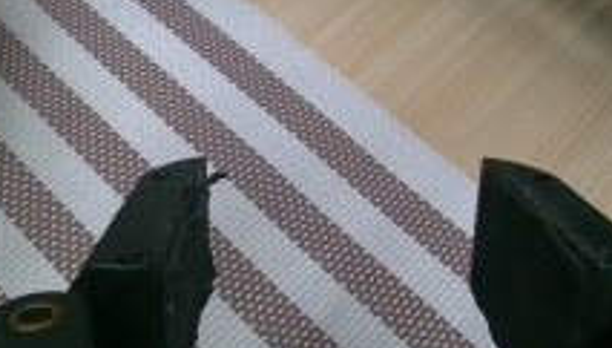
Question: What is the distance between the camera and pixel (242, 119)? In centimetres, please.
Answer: Approximately 16.9 centimetres.

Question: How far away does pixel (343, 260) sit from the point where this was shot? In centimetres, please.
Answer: 15.2 centimetres from the camera.

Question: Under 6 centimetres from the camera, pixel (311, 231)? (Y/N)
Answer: N

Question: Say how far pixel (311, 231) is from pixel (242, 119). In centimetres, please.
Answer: 3.7 centimetres or so.

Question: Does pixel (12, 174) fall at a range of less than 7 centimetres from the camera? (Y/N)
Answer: N

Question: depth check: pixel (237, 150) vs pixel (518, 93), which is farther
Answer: The farther one is pixel (518, 93).

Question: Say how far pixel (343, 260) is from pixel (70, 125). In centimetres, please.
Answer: Just about 7.8 centimetres.

